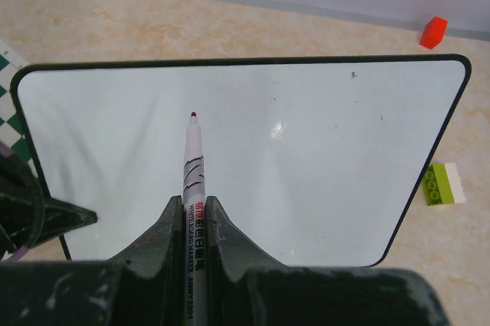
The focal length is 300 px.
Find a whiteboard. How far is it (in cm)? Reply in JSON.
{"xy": [323, 126], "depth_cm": 30.5}
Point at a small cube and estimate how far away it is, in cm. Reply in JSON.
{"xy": [434, 32], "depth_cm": 54.6}
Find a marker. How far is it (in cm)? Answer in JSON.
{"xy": [193, 193], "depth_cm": 13.0}
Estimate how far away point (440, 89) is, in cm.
29.8
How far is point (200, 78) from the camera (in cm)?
25.4
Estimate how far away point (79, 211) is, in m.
0.303
